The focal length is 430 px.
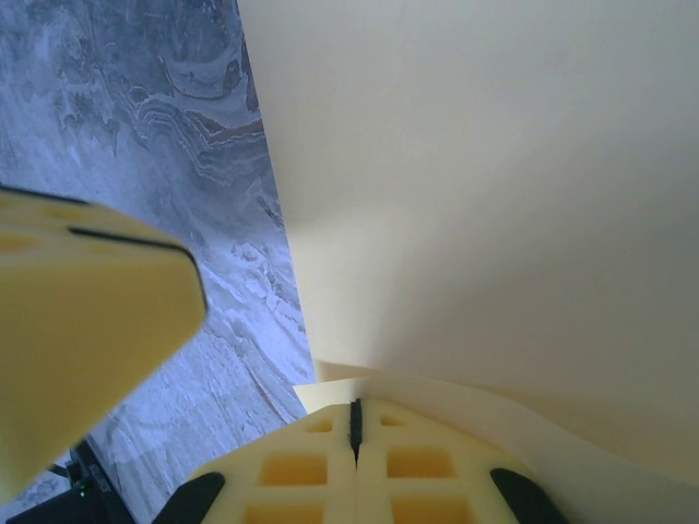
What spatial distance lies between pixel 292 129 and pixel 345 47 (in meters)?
0.02

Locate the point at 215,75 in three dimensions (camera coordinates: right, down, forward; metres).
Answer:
(-0.036, -0.050, 0.114)

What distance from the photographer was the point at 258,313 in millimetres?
123

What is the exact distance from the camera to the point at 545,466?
0.216 ft

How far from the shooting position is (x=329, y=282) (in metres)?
0.10

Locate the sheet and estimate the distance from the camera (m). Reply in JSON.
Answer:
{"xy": [492, 197], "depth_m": 0.065}

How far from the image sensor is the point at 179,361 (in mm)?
176

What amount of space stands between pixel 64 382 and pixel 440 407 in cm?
6.1

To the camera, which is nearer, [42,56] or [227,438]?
[227,438]

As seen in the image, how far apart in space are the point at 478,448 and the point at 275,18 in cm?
9.5

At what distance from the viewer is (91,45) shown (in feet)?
0.59

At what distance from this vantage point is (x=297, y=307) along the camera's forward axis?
10.8cm

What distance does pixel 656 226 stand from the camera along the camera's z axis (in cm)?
5.1

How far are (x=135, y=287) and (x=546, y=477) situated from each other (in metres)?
0.07

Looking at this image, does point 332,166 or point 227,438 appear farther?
point 227,438

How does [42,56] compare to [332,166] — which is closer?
[332,166]

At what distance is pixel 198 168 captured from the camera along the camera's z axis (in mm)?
132

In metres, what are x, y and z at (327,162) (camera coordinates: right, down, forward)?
(-0.005, -0.021, 0.090)
